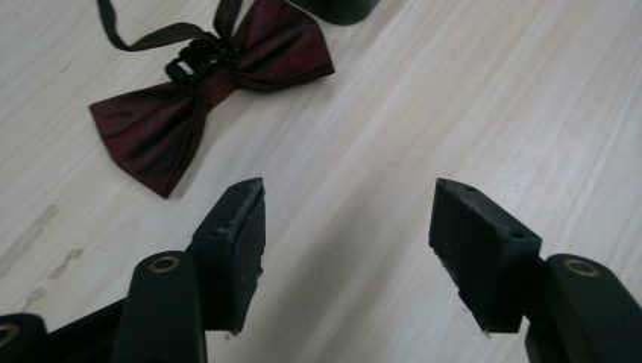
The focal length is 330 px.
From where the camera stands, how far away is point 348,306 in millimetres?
147

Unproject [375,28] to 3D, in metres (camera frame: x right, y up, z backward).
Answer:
(0.031, 0.086, -0.184)

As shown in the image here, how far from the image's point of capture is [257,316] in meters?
0.146

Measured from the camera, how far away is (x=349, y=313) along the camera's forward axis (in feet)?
0.478

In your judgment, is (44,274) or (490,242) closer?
(490,242)

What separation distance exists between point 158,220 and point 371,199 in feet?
0.339

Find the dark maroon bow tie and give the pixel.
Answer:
[198,97]

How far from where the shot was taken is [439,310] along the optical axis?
146mm

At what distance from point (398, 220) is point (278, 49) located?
0.103 meters

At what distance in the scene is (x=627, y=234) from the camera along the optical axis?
0.153 metres

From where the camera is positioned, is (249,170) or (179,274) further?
(249,170)

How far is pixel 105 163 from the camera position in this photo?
0.545 ft

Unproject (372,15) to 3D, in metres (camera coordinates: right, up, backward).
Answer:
(0.029, 0.094, -0.186)

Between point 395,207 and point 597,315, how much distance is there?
105 millimetres

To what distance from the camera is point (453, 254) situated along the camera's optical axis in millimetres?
90

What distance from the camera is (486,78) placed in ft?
0.575

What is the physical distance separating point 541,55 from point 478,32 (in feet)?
0.115

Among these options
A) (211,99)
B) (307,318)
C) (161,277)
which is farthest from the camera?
(211,99)
